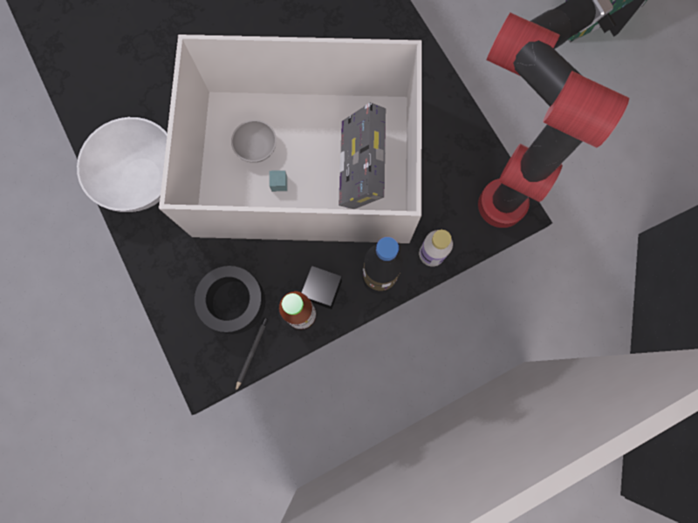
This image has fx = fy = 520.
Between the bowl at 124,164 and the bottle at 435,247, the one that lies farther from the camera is the bowl.
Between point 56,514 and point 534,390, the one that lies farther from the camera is point 56,514.
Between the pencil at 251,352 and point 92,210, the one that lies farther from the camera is point 92,210.
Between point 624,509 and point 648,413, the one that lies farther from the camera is point 624,509.
